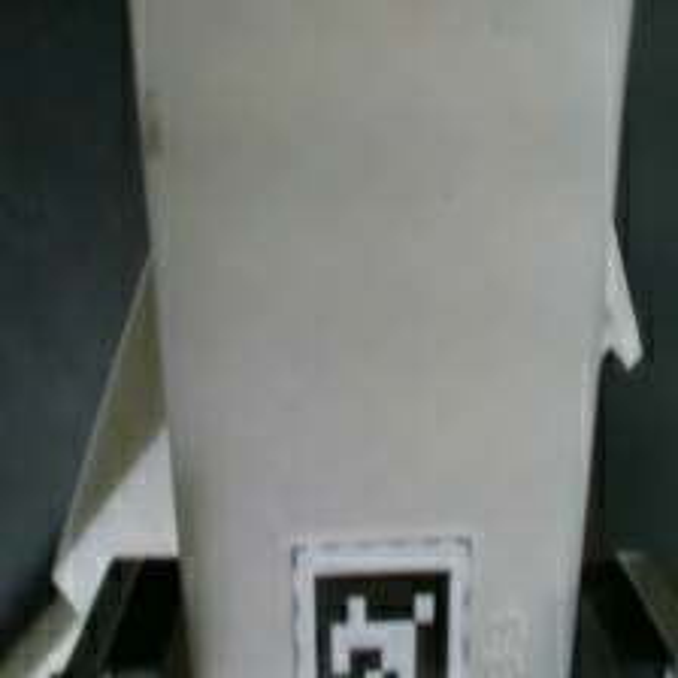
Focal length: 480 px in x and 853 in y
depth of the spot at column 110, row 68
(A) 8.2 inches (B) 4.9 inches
A
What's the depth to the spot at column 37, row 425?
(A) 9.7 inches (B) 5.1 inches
A
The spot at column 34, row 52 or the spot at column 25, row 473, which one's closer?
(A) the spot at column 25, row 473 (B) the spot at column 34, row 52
B
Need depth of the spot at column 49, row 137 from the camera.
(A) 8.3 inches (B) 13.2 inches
A
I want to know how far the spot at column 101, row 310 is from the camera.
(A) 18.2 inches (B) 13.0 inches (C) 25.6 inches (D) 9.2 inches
D
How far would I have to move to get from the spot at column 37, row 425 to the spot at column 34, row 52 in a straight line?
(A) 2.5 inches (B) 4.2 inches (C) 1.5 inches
B
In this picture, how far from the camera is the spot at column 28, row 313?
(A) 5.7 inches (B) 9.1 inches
B
